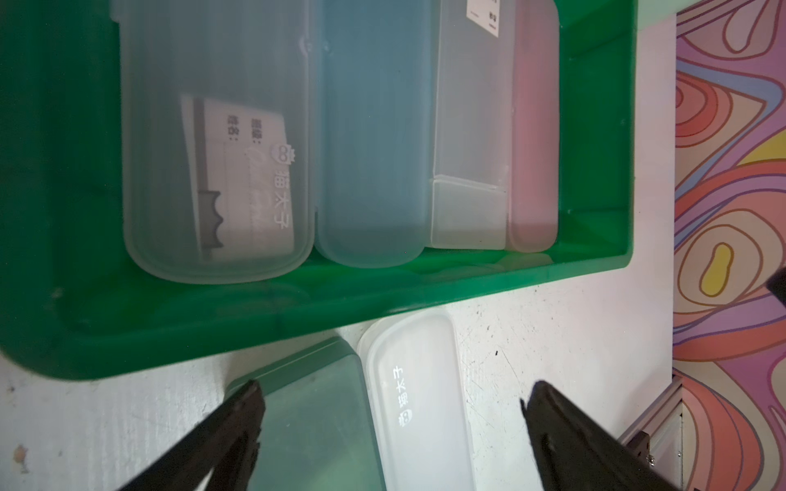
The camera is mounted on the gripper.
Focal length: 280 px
Along the gripper's pointing direction, the white printed sticker at (479, 17) lies ahead of the fingertips by 6.8 inches.
Aiming the tool tip at the white printed sticker at (479, 17) without moving forward requires 2.3 inches right and 5.2 inches up.
